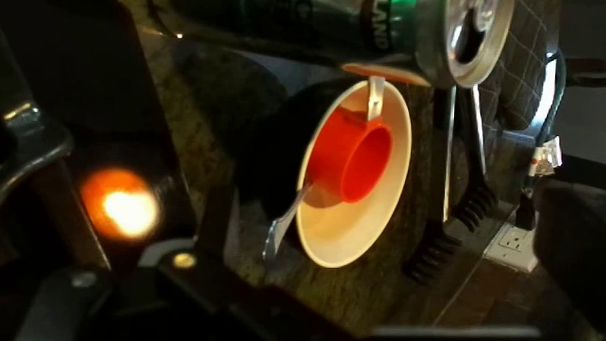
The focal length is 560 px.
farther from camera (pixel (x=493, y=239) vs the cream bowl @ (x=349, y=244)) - Pixel (x=493, y=239)
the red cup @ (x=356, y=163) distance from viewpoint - 13 in
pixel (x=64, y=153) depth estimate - 7 in
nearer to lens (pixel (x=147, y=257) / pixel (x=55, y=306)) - Pixel (x=55, y=306)
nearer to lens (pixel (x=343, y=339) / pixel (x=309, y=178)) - Pixel (x=343, y=339)
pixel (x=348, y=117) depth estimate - 12 in
